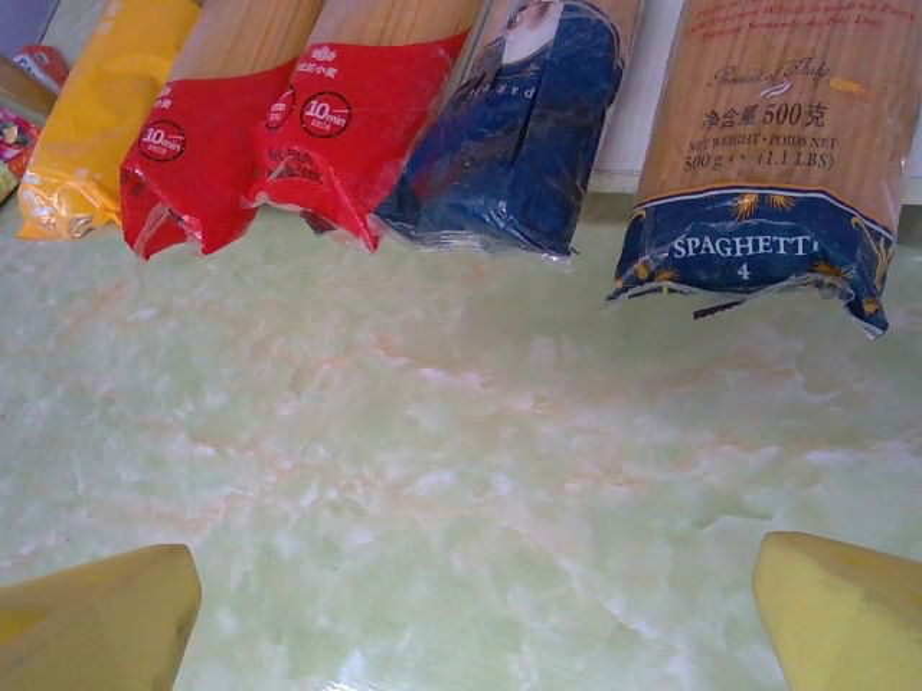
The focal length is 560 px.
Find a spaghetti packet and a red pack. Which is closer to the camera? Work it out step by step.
Spaghetti packet: at (788, 114), depth ≈ 16.1 cm
Red pack: at (334, 140), depth ≈ 22.1 cm
Compare the depths: 16.1 < 22.1
Closer to the camera: spaghetti packet
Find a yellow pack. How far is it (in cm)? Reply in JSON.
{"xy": [68, 190], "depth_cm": 28.3}
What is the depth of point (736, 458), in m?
0.23
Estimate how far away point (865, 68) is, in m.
0.16
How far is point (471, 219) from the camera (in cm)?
19.3
